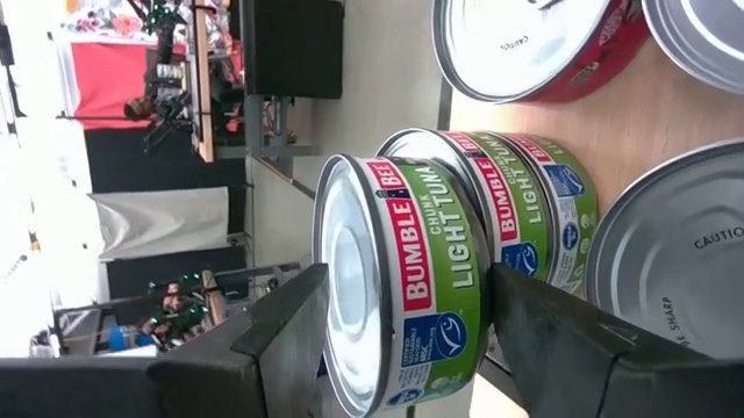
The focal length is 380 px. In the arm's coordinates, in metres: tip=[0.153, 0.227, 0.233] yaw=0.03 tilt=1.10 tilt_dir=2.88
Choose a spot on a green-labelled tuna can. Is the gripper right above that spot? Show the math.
Green-labelled tuna can: pixel (400, 295)
Going straight down, the gripper lands at: (545, 257)
Offset right in the picture ≈ 0.012 m (measured in the arm's xy plane; from this camera angle, the point appears left of the landing spot)
Offset up in the picture ≈ 0.001 m
Picture right, in the arm's axes = (cos(yaw), sin(yaw)) = (cos(0.03), sin(0.03)) = (1.000, 0.030)
Picture up, in the arm's axes = (-sin(yaw), cos(yaw)) = (-0.030, 1.000)
Move = offset right × picture right + offset up × picture up = 0.012 × (1.000, 0.030) + 0.001 × (-0.030, 1.000) = (0.012, 0.001) m
Target = tip + move = (0.153, 0.227) + (0.012, 0.001) = (0.165, 0.228) m
Distance to move = √(0.012² + 0.001²) = 0.012 m
Lined up (within 0.02 m)? 0.012 < 0.02, so yes
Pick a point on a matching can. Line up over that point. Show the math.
Matching can: pixel (510, 209)
Going straight down, the gripper lands at: (545, 257)
Offset right in the picture ≈ 0.003 m
Offset up in the picture ≈ 0.019 m
Picture right, in the arm's axes = (cos(yaw), sin(yaw)) = (cos(0.03), sin(0.03)) = (1.000, 0.030)
Picture up, in the arm's axes = (-sin(yaw), cos(yaw)) = (-0.030, 1.000)
Move = offset right × picture right + offset up × picture up = 0.003 × (1.000, 0.030) + 0.019 × (-0.030, 1.000) = (0.002, 0.019) m
Target = tip + move = (0.153, 0.227) + (0.002, 0.019) = (0.155, 0.246) m
Distance to move = √(0.002² + 0.019²) = 0.019 m
Lined up before the move (within 0.02 m)? 0.019 < 0.02, so yes
